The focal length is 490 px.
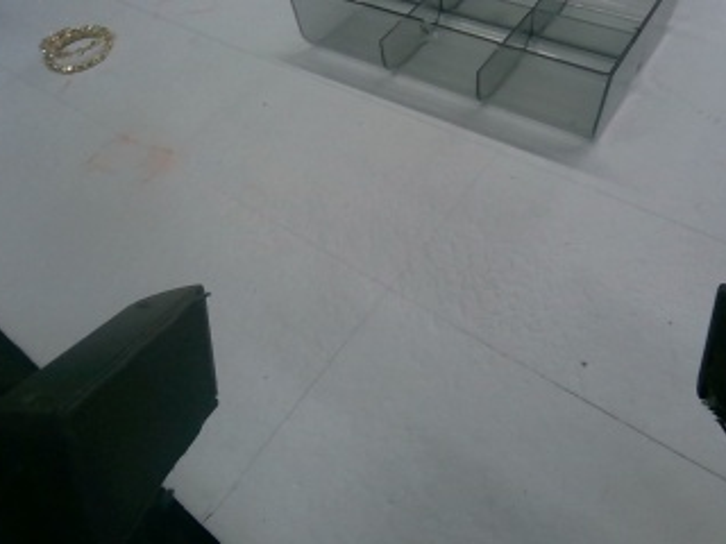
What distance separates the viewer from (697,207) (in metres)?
0.205

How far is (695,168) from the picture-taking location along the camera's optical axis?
216 millimetres

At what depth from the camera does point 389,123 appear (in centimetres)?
26.3

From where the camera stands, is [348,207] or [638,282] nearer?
[638,282]

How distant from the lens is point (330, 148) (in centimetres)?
26.1

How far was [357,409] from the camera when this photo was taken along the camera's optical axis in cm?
18.6

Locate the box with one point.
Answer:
(486, 44)

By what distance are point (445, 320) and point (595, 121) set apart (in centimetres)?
11.9

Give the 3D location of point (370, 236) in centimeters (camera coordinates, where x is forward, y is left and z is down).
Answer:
(22.6, -0.4, -1.6)

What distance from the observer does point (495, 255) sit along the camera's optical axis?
21.0 cm

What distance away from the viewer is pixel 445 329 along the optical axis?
0.643 feet

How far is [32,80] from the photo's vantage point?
341 mm

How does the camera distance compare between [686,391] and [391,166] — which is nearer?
[686,391]

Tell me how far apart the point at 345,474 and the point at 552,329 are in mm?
95

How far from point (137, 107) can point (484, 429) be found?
0.271m

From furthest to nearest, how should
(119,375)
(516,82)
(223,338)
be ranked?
(516,82) > (223,338) > (119,375)

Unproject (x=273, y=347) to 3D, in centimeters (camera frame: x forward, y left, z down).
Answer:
(20.6, 3.6, 3.1)

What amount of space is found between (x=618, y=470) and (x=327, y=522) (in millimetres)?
99
